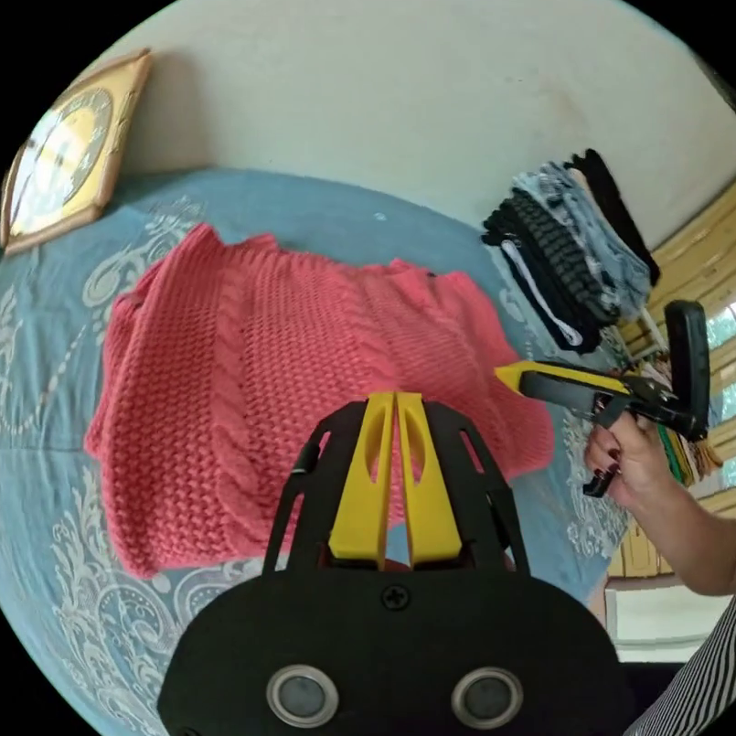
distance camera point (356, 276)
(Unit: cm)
37.3 centimetres
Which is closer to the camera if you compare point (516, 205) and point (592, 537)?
point (592, 537)
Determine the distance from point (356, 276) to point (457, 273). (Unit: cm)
21.2 centimetres
